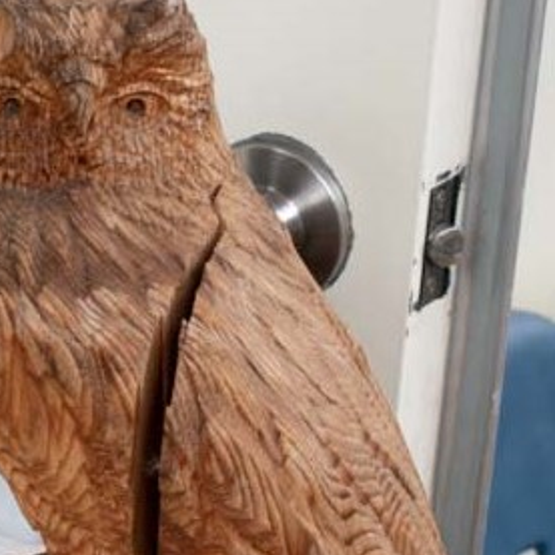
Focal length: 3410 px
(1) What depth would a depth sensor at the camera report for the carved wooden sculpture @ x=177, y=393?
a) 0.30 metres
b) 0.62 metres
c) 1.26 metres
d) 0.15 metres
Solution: c
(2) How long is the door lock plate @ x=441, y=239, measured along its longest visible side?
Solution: 0.06 metres
